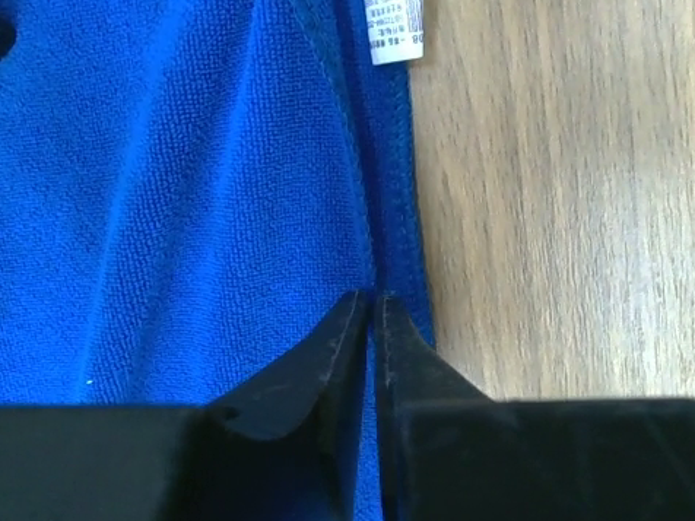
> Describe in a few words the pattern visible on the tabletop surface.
Light brown wood grain
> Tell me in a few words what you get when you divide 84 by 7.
It equals 12
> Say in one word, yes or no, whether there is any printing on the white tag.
Yes
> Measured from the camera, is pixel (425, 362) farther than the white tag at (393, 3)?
Nope.
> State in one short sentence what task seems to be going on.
A gripper seems to be grasping the edge of a blue cloth, perhaps to fold or move it.
